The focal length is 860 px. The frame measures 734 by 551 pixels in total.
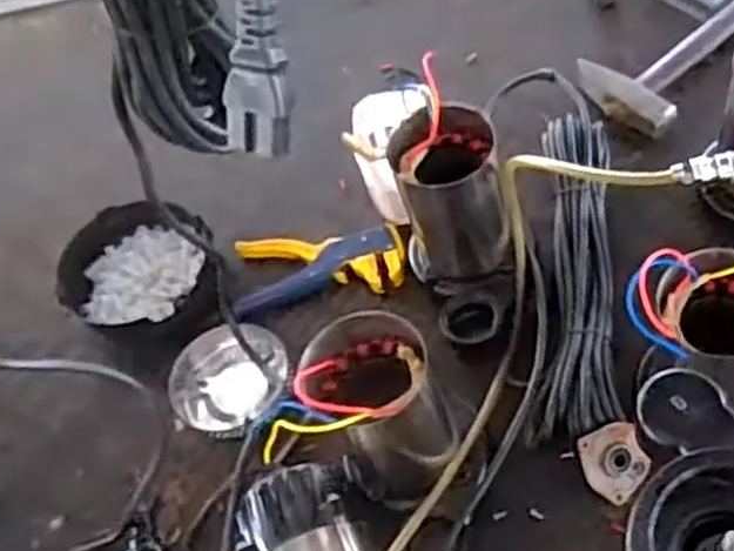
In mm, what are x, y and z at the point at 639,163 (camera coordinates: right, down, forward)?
(286, -118, 871)

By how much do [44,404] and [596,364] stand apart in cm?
51.9

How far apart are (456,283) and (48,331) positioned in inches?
16.11

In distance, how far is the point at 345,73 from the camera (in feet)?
3.410

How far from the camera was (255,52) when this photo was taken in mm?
346

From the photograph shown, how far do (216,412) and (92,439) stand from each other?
0.117m

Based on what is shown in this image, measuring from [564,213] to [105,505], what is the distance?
49.4 cm

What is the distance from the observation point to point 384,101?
2.802 ft

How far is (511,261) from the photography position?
80.1 centimetres

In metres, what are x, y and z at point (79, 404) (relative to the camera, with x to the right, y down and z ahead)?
(-0.259, 0.124, 0.881)

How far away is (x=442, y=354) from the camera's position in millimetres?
809

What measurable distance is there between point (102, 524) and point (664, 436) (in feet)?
1.758

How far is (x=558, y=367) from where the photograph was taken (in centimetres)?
71.7

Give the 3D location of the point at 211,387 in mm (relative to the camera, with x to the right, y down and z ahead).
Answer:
(-137, 107, 855)

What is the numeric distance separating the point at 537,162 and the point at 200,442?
393 mm

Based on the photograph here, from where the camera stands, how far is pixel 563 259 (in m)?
0.785

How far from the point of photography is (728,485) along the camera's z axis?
1.559 feet

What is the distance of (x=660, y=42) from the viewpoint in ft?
3.251
